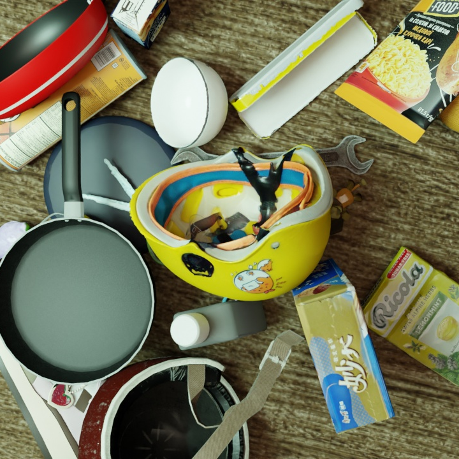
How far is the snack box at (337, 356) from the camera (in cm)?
72.6
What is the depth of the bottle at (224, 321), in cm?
73.2
